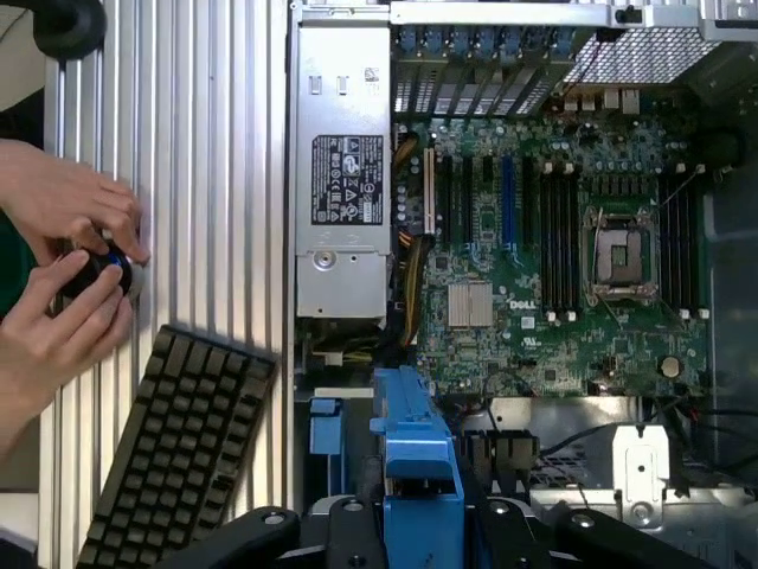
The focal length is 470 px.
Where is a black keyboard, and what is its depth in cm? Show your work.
Location: (177, 451)
Opposite edges: (120, 444), (235, 485)
Size in the image = sqrt((235 - 120)**2 + (485 - 444)**2) = 122 px
Physical size ~ 11.7 cm
Distance = focal length * physical size / size in the image = 470 * 11.7 / 122 = 45.1 cm
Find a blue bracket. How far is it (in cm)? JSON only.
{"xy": [416, 458], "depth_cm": 12.4}
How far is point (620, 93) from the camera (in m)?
0.455
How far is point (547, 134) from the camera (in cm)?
48.1
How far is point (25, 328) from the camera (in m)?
0.408
